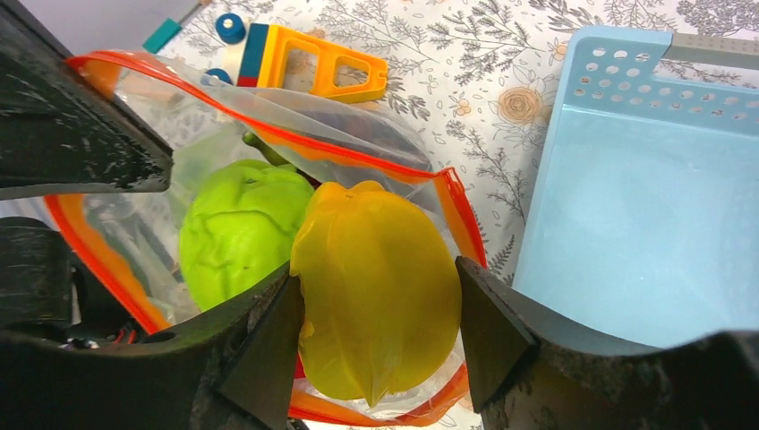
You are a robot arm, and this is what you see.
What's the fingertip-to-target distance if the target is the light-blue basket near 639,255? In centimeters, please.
25.8 cm
